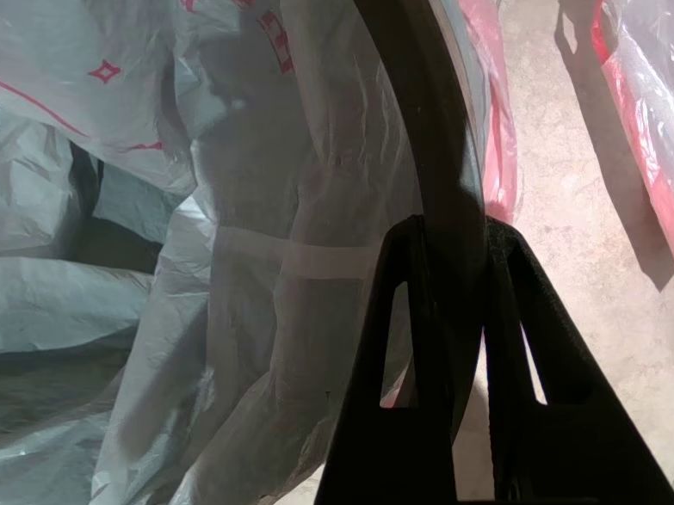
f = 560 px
Query: Tell which is farther away: the surface at x=538, y=157 or the surface at x=646, y=67.
Result: surface at x=538, y=157
Query: Tell which is farther away: the surface at x=581, y=296 or the surface at x=632, y=38.
Result: surface at x=581, y=296
Query: Tell which is farther away: the surface at x=654, y=17 or the surface at x=664, y=397.
Result: surface at x=664, y=397
Query: Depth estimate for the surface at x=667, y=69, please. In inches, please.
Result: 13.3
